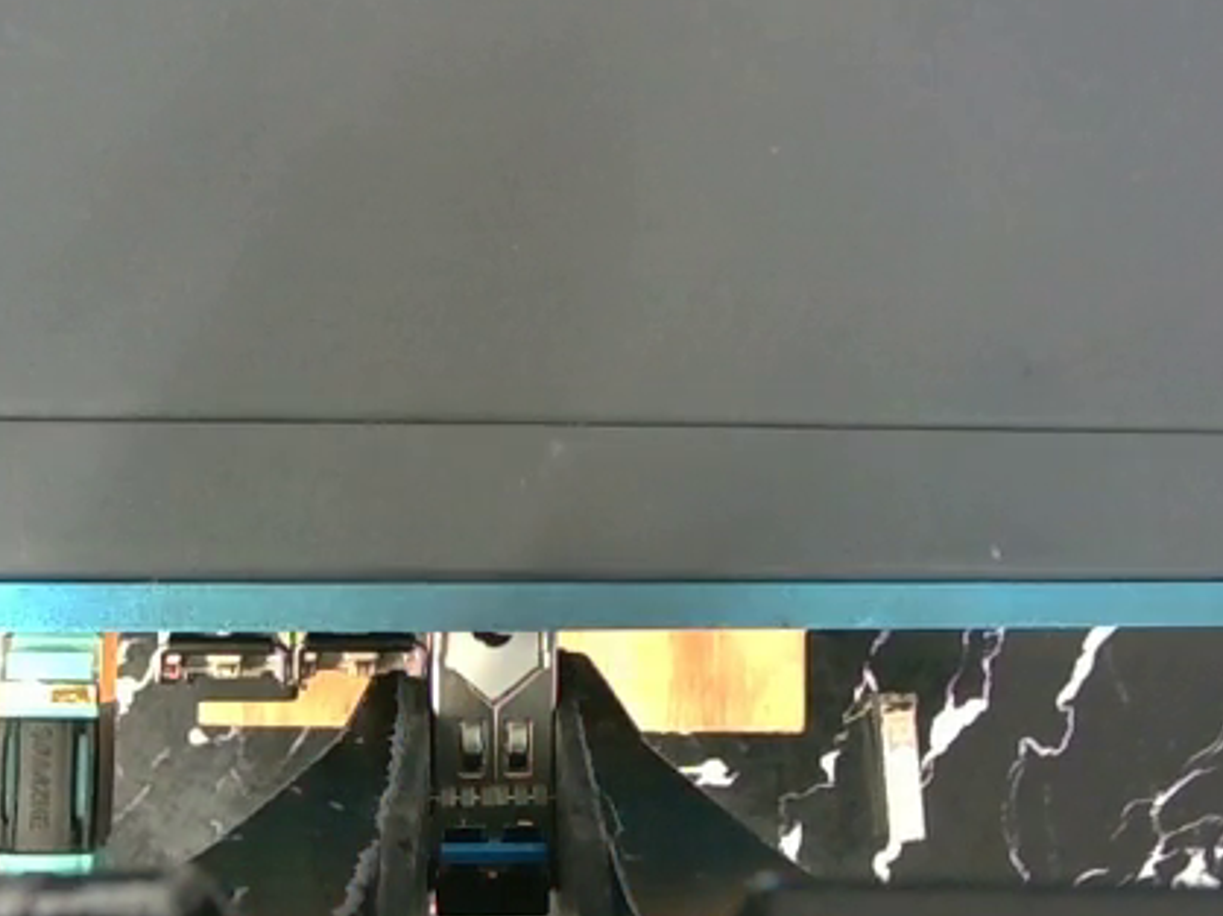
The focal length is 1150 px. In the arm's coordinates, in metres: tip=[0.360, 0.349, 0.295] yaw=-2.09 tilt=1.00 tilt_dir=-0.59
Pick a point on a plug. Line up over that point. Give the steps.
Plug: at (498, 765)
Where the gripper would land: (495, 676)
Error right in the image ≈ -0.002 m
Error up in the image ≈ -0.009 m
Image right, in the arm's axes = (cos(yaw), sin(yaw)) = (cos(-2.09), sin(-2.09)) = (-0.496, -0.868)
Image up, in the arm's axes = (-sin(yaw), cos(yaw)) = (0.868, -0.496)
Move = error right * image right + error up * image up = -0.002 * (-0.496, -0.868) + (-0.009) * (0.868, -0.496) = (-0.007, 0.006) m
New position = tip + move = (0.360, 0.349) + (-0.007, 0.006) = (0.353, 0.355) m
Distance to move = sqrt((-0.007)^2 + 0.006^2) = 0.009 m
Already lined up (within 0.02 m)? 0.009 < 0.02, so yes
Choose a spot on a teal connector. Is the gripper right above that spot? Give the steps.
Teal connector: at (51, 765)
Where the gripper would land: (495, 676)
Error right in the image ≈ -0.052 m
Error up in the image ≈ -0.010 m
Image right, in the arm's axes = (cos(yaw), sin(yaw)) = (cos(-2.09), sin(-2.09)) = (-0.496, -0.868)
Image up, in the arm's axes = (-sin(yaw), cos(yaw)) = (0.868, -0.496)
Move = error right * image right + error up * image up = -0.052 * (-0.496, -0.868) + (-0.010) * (0.868, -0.496) = (0.017, 0.050) m
New position = tip + move = (0.360, 0.349) + (0.017, 0.050) = (0.377, 0.399) m
Distance to move = sqrt(0.017^2 + 0.050^2) = 0.053 m
Lined up (within 0.02 m)? 0.053 >= 0.02, so no
